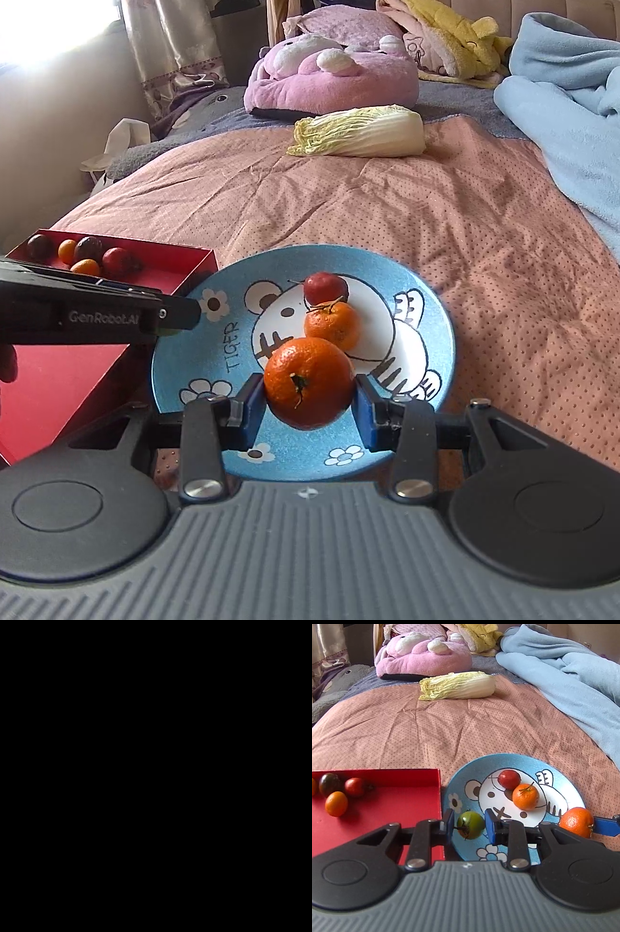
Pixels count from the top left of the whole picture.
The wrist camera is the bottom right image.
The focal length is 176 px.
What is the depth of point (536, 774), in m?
0.28
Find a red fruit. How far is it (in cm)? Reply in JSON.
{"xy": [509, 779], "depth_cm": 24.8}
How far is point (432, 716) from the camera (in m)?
0.39
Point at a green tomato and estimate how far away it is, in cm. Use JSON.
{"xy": [471, 824], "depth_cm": 13.9}
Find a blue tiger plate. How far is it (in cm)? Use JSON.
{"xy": [562, 778], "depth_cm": 25.5}
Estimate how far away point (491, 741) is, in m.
0.33
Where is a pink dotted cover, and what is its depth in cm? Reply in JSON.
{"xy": [417, 730], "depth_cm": 34.2}
